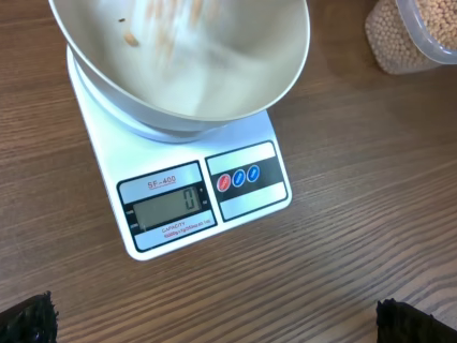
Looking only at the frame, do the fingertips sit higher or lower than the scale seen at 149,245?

lower

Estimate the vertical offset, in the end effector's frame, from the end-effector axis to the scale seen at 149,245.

7.8 centimeters down

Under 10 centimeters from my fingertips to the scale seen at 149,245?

no

